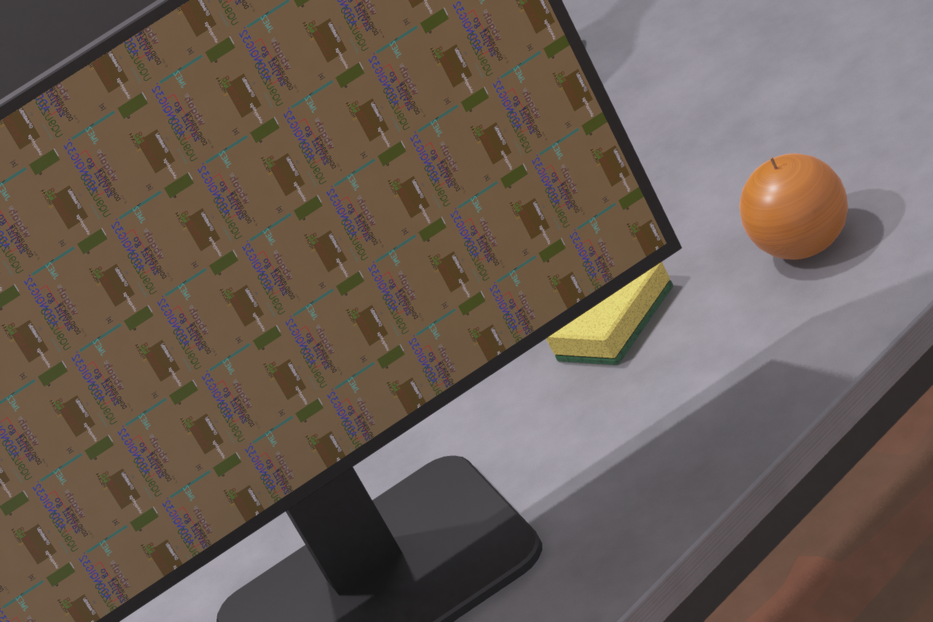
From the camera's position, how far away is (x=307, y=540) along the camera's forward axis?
98.47 inches

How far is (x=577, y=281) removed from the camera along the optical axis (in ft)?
8.188

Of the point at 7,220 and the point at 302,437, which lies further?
the point at 302,437

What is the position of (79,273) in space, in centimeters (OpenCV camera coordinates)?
(-25.6, -2.5, 233.3)

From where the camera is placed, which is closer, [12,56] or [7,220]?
[7,220]

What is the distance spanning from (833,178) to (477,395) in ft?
1.036

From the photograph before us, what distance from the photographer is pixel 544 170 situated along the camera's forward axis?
8.033 feet

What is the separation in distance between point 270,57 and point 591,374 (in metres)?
0.433

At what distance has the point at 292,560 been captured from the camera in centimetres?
258.7

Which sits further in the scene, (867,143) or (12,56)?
(12,56)

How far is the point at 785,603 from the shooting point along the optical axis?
372.7 centimetres

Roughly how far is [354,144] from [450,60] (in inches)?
3.40

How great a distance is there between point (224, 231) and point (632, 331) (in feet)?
1.309

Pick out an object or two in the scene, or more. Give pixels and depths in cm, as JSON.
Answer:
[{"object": "sponge", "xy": [612, 322], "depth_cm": 262.1}]

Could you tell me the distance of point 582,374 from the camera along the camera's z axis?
8.647 ft

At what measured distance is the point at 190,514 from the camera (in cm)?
244.1

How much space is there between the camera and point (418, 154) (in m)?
2.403

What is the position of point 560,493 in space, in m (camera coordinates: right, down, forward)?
(0.067, 0.131, 2.533)
